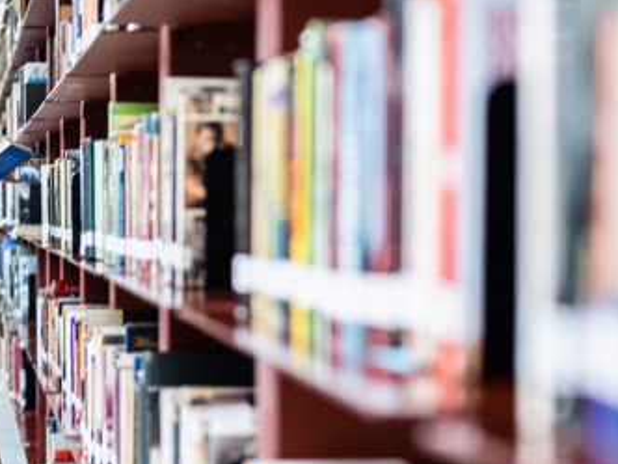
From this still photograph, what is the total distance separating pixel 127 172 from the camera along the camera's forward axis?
219cm

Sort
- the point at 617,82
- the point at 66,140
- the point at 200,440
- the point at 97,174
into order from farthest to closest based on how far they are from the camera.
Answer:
the point at 66,140 → the point at 97,174 → the point at 200,440 → the point at 617,82

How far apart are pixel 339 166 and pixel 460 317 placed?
0.24 meters

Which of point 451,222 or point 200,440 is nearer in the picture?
point 451,222

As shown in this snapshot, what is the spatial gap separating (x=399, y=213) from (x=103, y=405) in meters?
1.51

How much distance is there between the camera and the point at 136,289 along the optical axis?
5.12 ft

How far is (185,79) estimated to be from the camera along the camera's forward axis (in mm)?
1686

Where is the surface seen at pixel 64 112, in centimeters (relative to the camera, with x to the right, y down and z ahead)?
(-77, -38, 403)

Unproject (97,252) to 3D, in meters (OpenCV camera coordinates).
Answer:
(-0.43, 0.04, 2.57)

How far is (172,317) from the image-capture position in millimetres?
1750

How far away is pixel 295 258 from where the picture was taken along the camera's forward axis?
3.68 ft

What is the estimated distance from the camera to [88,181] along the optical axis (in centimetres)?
273

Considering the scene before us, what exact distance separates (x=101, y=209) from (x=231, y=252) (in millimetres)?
942

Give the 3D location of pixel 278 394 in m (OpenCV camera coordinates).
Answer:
(-0.03, 0.15, 1.23)

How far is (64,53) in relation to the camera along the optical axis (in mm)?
3482

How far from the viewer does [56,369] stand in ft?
11.8

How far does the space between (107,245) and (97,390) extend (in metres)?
0.27

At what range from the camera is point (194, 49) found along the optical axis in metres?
1.86

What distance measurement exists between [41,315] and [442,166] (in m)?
3.59

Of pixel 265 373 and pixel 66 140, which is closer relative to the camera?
pixel 265 373

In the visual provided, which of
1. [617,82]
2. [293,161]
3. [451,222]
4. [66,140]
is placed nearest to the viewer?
[617,82]

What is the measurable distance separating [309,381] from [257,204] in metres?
0.44

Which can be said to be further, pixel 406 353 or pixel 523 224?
pixel 406 353
